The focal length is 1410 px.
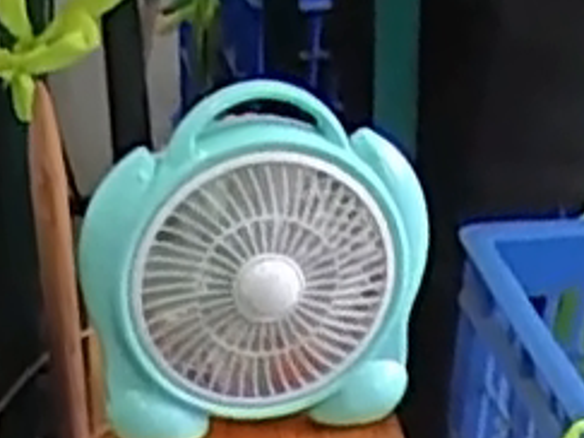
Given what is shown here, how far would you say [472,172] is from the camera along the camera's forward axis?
1.23 metres

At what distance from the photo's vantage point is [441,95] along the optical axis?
118.5cm

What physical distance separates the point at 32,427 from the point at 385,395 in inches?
17.66

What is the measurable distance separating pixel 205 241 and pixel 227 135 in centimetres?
7.3

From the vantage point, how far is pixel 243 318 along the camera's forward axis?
3.161 ft

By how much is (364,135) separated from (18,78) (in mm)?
262

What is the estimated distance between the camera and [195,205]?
0.93 m

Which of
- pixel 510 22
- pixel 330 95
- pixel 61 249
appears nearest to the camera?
pixel 61 249

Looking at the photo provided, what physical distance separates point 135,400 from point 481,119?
429 millimetres

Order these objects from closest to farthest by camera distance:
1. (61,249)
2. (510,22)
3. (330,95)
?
1. (61,249)
2. (510,22)
3. (330,95)

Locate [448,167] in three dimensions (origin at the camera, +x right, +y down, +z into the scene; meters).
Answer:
(0.132, -0.044, 1.216)

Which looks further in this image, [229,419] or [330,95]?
[330,95]

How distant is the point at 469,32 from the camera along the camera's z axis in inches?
46.62

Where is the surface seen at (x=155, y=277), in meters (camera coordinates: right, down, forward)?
(-0.092, 0.039, 0.938)

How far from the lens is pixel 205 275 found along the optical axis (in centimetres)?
94.6

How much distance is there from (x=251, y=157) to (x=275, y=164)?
20 millimetres

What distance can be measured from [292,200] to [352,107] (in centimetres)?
90.4

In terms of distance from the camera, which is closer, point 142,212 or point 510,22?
point 142,212

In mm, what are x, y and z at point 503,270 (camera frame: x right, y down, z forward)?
(169, 42, 1153)

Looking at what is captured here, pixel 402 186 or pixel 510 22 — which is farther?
pixel 510 22

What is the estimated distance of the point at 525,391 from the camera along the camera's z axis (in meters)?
1.10

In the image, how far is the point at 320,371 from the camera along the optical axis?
1.00 meters

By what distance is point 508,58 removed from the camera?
1.22 meters
